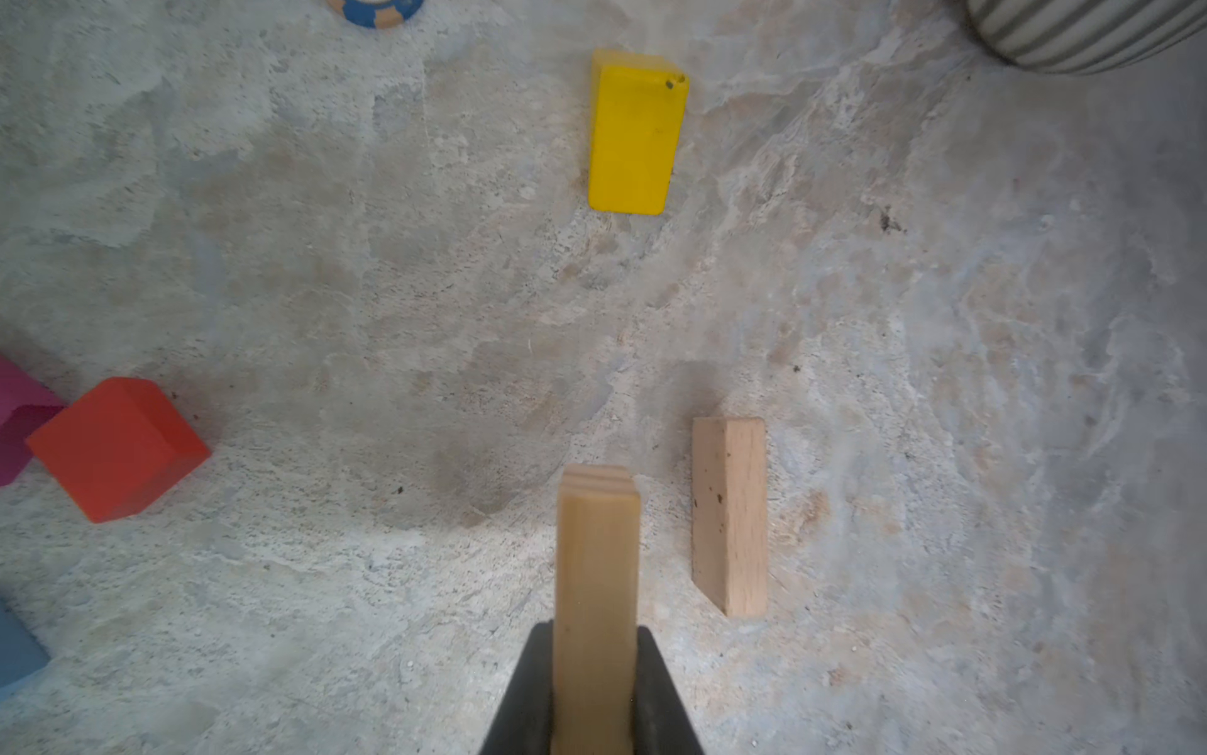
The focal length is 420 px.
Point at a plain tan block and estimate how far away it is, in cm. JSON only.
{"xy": [730, 516], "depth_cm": 13.4}
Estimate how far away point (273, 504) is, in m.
0.146
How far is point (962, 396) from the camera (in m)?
0.179
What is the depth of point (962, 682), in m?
0.175
